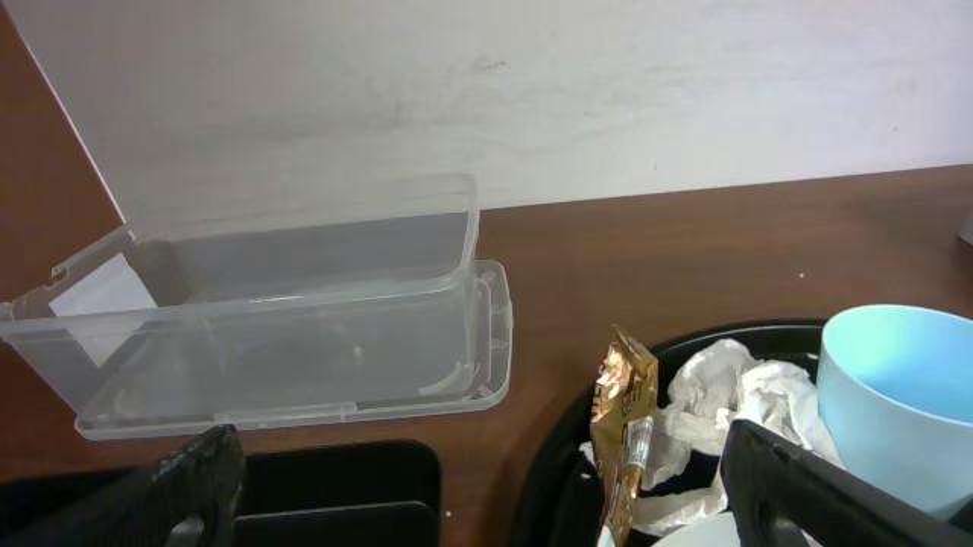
If a cloth were dragged sideways across the view toward the right, which would be the final one it met, the blue cup or the gold-brown wrapper?
Answer: The blue cup.
A bar sliding in from the right side of the image would reach which one last, the blue cup or the gold-brown wrapper?
Answer: The gold-brown wrapper.
